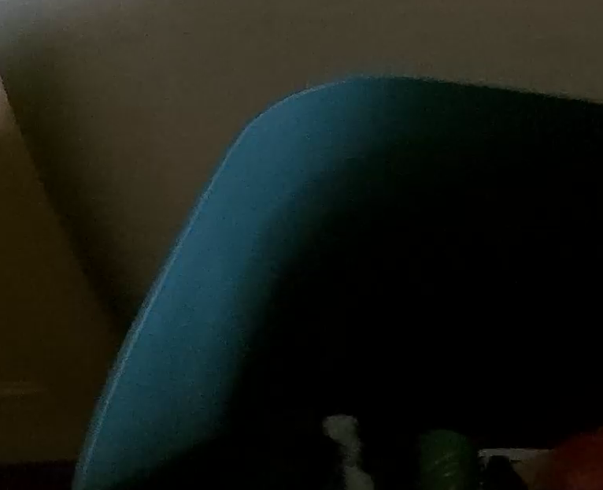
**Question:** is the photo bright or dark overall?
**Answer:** dark

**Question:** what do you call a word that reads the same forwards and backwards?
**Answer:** a palindrome

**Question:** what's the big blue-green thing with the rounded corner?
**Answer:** it looks like a plastic bin or tub.

**Question:** Can you tell me whether the point at (86, 123) or the point at (383, 98) is closer to the camera?
**Answer:** point at (383, 98)

**Question:** Next, the distance between the teal bin seen at (184, 308) and the point at (86, 123). I need it in centimetres.
**Answer:** 43.2

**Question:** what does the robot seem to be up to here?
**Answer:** maybe reaching into a container, but it's unclear

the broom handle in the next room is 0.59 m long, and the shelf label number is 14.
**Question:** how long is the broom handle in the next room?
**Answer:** 0.59 m

